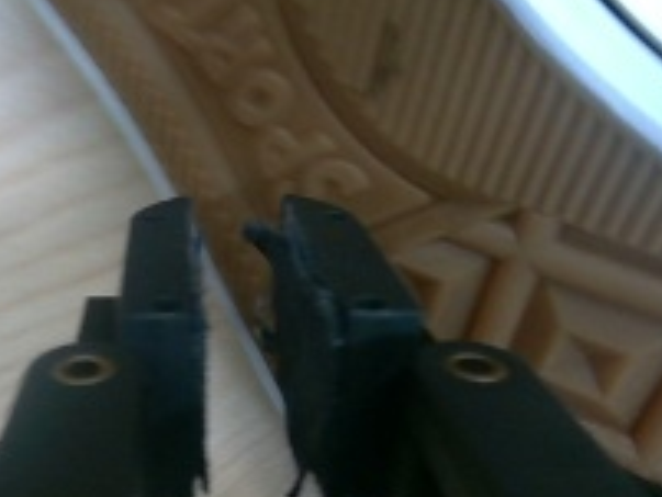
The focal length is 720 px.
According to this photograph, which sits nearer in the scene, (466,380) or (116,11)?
(466,380)

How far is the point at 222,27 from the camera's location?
0.14m

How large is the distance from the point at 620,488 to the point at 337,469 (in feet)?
0.11

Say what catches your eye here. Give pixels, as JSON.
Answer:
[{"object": "sole", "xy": [508, 179]}]

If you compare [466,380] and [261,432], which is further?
[261,432]

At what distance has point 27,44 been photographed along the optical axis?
13.7 centimetres

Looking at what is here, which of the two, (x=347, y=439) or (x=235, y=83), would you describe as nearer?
(x=347, y=439)

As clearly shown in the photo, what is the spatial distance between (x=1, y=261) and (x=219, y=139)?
0.168ft

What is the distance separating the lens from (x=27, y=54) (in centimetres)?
13.7

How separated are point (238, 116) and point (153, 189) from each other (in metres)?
0.03

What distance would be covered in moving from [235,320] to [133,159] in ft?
0.13

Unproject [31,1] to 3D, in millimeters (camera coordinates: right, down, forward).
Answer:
(-60, -50, 137)

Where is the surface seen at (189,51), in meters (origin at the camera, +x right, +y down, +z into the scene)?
(-0.026, -0.037, 0.131)

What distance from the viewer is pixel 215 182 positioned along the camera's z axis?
0.427 ft

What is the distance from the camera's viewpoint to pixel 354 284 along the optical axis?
0.291ft

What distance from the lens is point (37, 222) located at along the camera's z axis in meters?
0.14

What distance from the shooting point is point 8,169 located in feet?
0.45

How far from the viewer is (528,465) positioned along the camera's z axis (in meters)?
0.07
